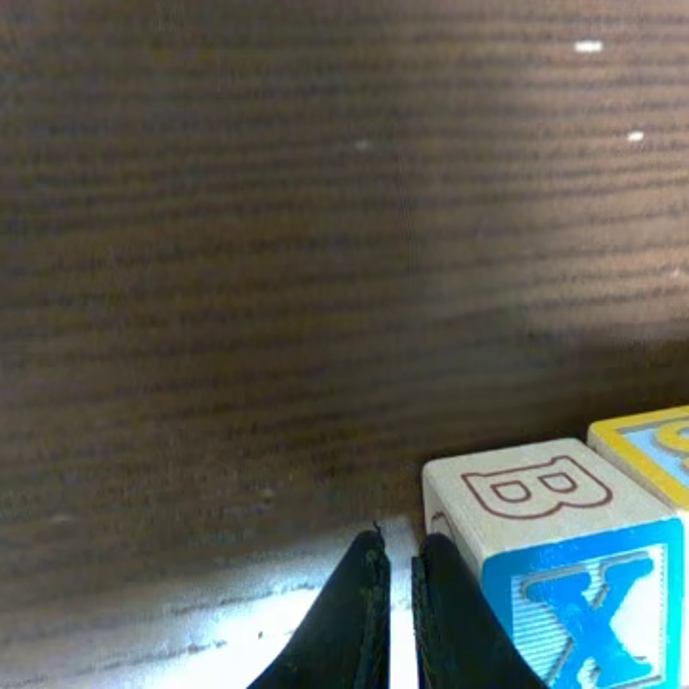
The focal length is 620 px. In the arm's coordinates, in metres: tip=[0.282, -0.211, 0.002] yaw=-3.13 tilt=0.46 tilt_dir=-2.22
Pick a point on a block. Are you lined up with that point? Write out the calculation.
Block: pixel (565, 536)
Going straight down, the gripper lands at: (374, 532)
Offset right in the picture ≈ 0.018 m
Offset up in the picture ≈ 0.009 m
Picture right, in the arm's axes = (cos(yaw), sin(yaw)) = (cos(-3.13), sin(-3.13)) = (-1.000, -0.012)
Picture up, in the arm's axes = (-sin(yaw), cos(yaw)) = (0.012, -1.000)
Move = offset right × picture right + offset up × picture up = 0.018 × (-1.000, -0.012) + 0.009 × (0.012, -1.000) = (-0.018, -0.009) m
Goal = tip + move = (0.282, -0.211) + (-0.018, -0.009) = (0.264, -0.220) m
Length of the move = √((-0.018)² + (-0.009)²) = 0.02012 m
Lined up (within 0.02 m)? 0.02012 ≥ 0.02, so no
